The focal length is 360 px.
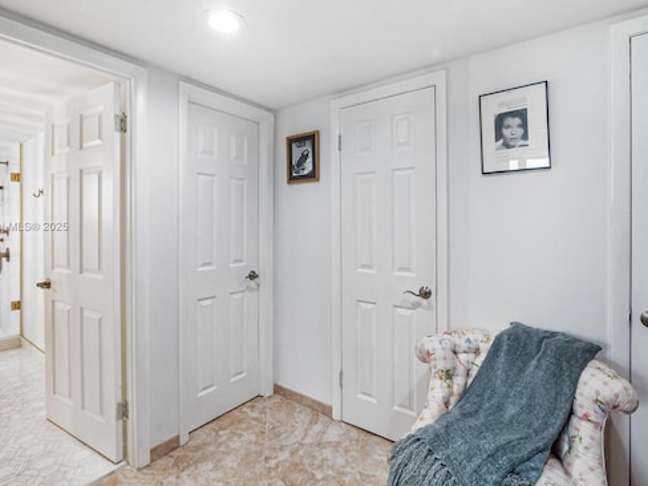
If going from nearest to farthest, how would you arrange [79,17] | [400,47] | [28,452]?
[79,17], [400,47], [28,452]

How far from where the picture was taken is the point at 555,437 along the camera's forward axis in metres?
1.35

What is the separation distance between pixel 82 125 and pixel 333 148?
154 cm

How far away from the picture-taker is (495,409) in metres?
1.50

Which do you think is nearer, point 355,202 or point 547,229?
point 547,229

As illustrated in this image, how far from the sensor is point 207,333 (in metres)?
2.47

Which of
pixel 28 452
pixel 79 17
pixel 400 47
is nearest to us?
pixel 79 17

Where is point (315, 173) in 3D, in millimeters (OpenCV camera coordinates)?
(-59, -499, 2554)

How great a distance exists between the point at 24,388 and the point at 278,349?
2083mm

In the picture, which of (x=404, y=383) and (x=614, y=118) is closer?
(x=614, y=118)

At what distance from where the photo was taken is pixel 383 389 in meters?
2.31

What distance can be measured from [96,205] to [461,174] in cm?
207

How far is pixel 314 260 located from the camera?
2627 mm

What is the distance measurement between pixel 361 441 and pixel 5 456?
2043 millimetres

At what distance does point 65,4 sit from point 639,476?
3079mm

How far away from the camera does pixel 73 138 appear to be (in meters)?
2.18

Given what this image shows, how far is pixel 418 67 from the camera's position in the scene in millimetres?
2051

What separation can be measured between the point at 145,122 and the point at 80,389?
1626mm

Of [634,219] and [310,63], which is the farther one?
[310,63]

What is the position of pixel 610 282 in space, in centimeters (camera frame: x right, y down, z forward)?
(125, 17, 159)

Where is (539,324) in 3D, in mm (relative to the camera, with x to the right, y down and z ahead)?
(1044, 391, 1772)

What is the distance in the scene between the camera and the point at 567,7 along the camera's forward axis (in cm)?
148

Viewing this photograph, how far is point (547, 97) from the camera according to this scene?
1705mm
